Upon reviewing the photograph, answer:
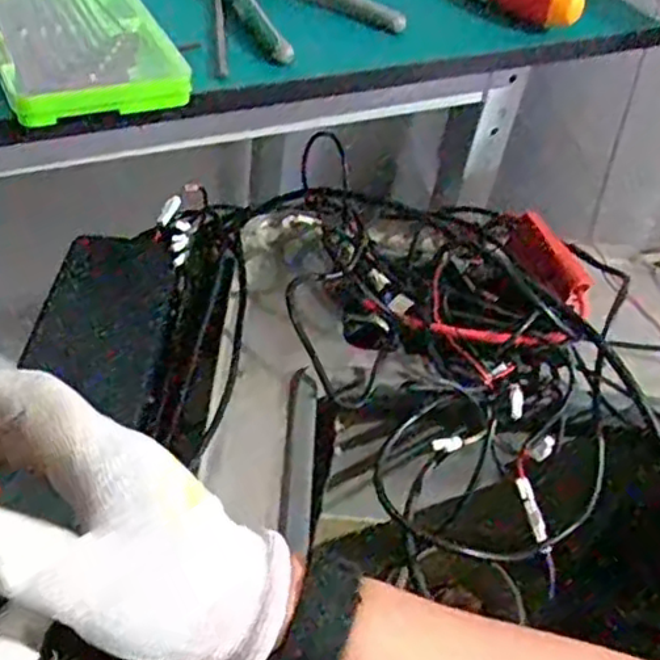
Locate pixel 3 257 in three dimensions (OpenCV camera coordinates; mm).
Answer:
(-516, -114, 1197)

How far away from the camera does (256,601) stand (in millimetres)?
277

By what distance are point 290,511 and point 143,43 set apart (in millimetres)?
278

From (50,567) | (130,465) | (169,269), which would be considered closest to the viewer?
(50,567)

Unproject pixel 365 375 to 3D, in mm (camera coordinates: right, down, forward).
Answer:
(22, 29, 488)

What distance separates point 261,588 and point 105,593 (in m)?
0.056

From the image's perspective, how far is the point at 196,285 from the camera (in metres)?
0.528

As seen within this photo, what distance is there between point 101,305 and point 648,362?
0.382 metres

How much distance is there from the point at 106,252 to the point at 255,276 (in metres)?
0.108

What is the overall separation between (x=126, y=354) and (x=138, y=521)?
0.242 m

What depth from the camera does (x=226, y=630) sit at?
0.274 m

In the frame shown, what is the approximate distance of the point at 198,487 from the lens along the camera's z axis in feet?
0.926

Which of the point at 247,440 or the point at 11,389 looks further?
the point at 247,440

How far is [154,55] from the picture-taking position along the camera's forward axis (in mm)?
430

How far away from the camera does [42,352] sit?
49.5 centimetres

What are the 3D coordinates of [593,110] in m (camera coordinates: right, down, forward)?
(0.296, -0.246, 0.860)

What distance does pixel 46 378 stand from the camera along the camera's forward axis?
0.270 m

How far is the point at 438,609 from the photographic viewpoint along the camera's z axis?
314 millimetres

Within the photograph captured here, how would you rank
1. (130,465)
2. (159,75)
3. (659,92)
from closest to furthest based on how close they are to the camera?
(130,465), (159,75), (659,92)

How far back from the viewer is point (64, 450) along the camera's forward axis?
264 millimetres

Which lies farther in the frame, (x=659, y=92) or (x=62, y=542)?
(x=659, y=92)

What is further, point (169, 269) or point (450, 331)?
point (169, 269)

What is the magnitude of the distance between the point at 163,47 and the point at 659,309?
40.3 centimetres
